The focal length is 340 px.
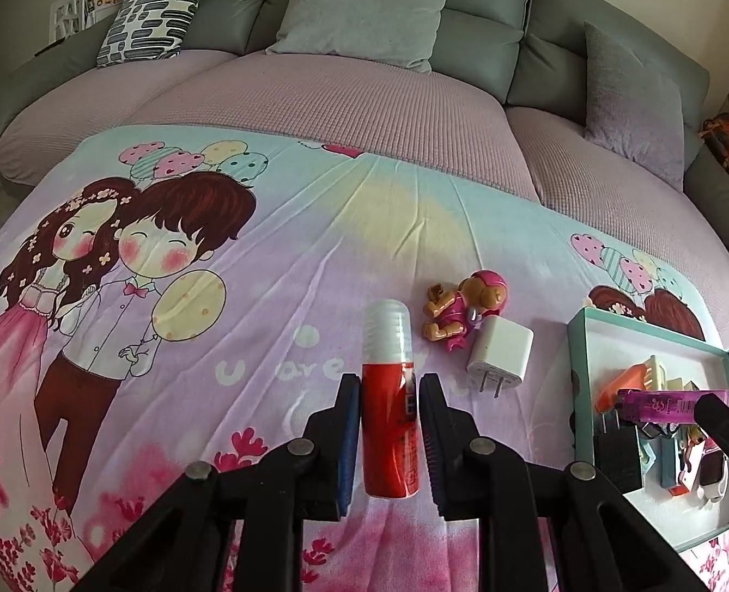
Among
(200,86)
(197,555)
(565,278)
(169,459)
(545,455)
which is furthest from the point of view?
(200,86)

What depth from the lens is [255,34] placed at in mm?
754

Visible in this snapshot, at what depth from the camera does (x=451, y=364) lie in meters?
0.241

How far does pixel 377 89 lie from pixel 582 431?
2.016 feet

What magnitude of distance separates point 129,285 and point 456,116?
0.563 meters

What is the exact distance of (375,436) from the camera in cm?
10.5

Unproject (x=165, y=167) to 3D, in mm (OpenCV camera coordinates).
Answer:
(-237, -151, 325)

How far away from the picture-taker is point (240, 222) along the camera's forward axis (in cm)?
29.0

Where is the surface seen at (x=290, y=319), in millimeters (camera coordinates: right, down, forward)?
(-55, 17, 244)

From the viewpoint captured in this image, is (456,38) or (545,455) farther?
(456,38)

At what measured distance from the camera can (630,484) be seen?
0.151 metres

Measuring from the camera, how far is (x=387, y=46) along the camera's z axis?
2.054ft

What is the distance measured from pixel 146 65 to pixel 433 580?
1150 mm

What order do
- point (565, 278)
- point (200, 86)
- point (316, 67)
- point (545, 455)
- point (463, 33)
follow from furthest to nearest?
1. point (463, 33)
2. point (316, 67)
3. point (200, 86)
4. point (565, 278)
5. point (545, 455)

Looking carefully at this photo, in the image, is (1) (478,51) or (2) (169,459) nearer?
(2) (169,459)

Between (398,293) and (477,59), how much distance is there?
32.33 inches

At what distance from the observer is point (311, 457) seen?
0.076m

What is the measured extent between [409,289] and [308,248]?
9.3cm

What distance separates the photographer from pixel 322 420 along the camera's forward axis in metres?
0.094

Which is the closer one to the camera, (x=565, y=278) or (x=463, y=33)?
(x=565, y=278)

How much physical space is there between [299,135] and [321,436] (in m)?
0.443

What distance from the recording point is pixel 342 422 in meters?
0.092

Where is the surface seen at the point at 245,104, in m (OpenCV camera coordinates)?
(-0.200, -0.315, 0.464)
